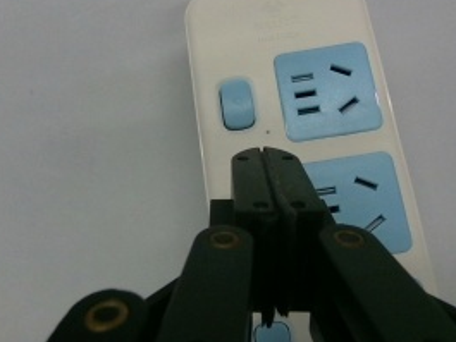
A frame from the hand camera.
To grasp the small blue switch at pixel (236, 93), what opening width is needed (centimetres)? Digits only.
1.2

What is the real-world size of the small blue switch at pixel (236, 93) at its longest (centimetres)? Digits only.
1.9

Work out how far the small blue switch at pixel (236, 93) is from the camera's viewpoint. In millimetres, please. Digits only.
137

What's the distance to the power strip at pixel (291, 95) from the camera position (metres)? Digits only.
0.136

